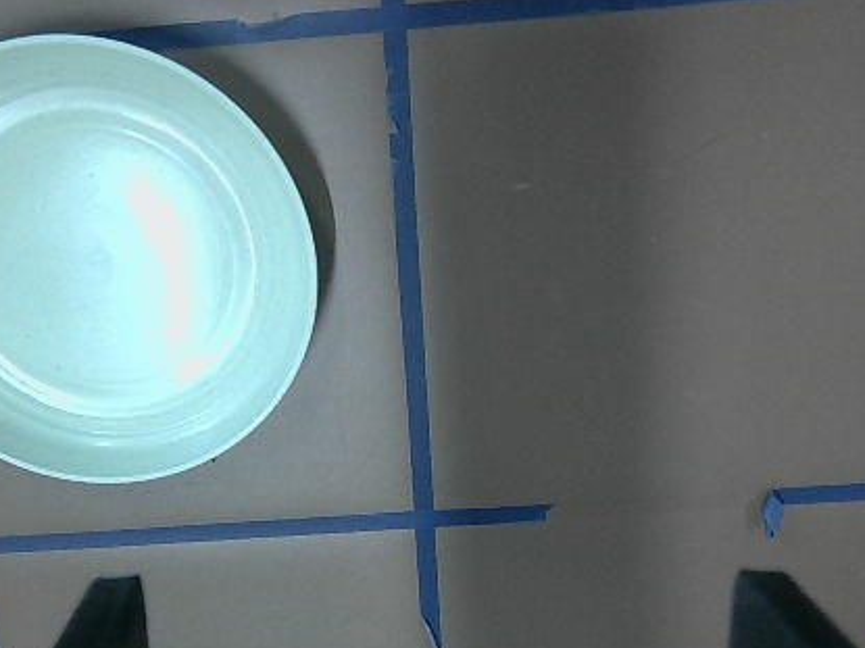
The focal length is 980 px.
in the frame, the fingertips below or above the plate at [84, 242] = Below
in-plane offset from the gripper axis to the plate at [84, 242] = Left 14 cm, up 3 cm
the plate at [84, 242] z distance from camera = 42 cm
